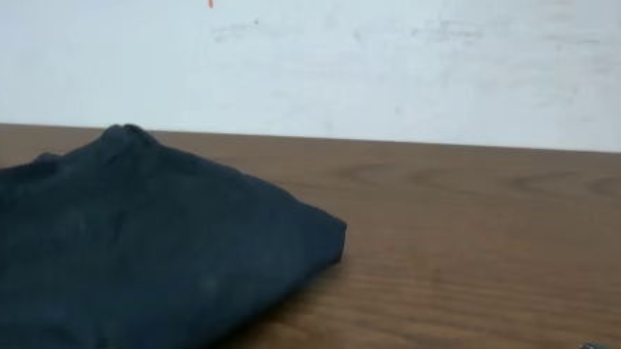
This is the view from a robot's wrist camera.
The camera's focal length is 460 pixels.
pixel (462, 251) distance from viewpoint	40.0 centimetres.
distance from the pale wall at (391, 37) to pixel (193, 4)	23.7 centimetres.
camera-to-pale wall at (391, 37) distance	55.4 centimetres.
pixel (360, 33) behind pixel (225, 180) (depth)	20.1 centimetres.
pixel (462, 251)–pixel (360, 33) distance	29.5 centimetres.
direct distance pixel (196, 161)–pixel (540, 121)	43.3 centimetres.
